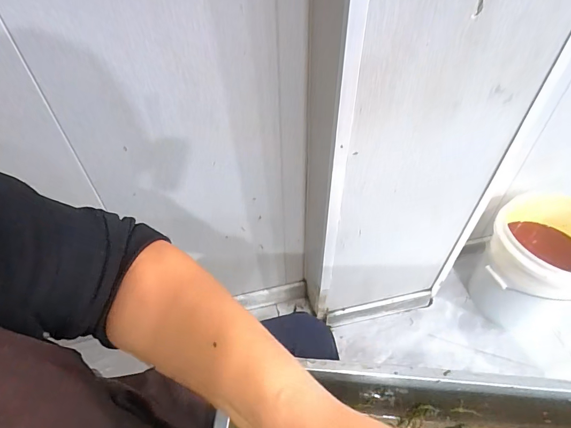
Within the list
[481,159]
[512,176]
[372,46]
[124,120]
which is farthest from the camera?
[512,176]

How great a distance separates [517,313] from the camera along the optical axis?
1112 millimetres

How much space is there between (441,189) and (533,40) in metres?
0.299

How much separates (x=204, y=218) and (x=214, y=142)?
0.673 ft

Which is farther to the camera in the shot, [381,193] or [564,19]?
[381,193]

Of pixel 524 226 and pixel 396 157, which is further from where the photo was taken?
pixel 524 226

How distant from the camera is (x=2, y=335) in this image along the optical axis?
195 mm

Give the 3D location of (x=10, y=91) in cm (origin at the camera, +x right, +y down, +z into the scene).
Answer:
(-43.5, -19.4, 56.3)

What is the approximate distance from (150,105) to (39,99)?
0.170 metres

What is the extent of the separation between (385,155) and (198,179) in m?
0.397

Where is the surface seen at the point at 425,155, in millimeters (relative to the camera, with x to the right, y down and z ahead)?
(262, -109, 691)

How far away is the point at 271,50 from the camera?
599 millimetres

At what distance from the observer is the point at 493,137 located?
0.696m

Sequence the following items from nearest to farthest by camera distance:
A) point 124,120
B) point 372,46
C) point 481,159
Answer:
point 372,46 < point 124,120 < point 481,159

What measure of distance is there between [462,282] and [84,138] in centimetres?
115.0

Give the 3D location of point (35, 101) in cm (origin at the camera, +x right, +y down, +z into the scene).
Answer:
(-40.7, -18.3, 58.0)

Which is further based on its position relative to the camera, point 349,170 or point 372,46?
point 349,170

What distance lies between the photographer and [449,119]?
64.7 cm

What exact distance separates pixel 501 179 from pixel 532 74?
1.711ft

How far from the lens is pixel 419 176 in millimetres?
730

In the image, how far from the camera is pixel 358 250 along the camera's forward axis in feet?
2.918

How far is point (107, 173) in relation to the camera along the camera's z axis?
0.703m

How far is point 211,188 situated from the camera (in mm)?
823
